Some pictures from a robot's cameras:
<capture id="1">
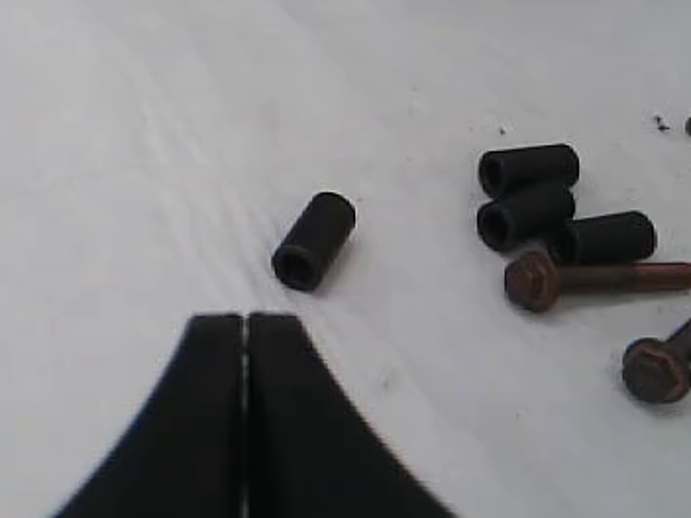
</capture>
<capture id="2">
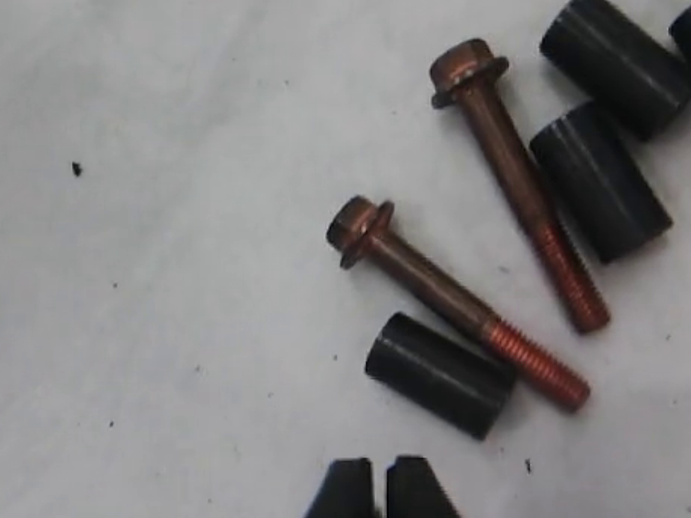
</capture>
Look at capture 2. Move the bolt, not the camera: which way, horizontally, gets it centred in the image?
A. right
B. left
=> B
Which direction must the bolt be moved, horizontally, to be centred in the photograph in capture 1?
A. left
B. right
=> A
